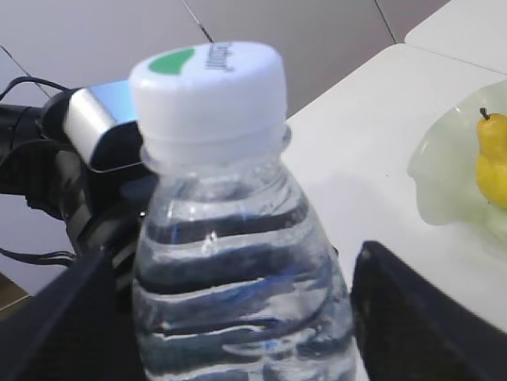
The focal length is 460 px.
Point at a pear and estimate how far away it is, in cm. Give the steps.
Position in the image: (505, 164)
Edges: (504, 114), (504, 209)
Apparent span = 209 − 114 = 95 px
Actual span ≈ 8.7 cm
Distance from the camera = focal length × actual span / apparent span = 460 × 8.7 / 95 = 42.1 cm
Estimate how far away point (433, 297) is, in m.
0.089
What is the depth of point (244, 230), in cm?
11.7
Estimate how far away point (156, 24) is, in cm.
108.8
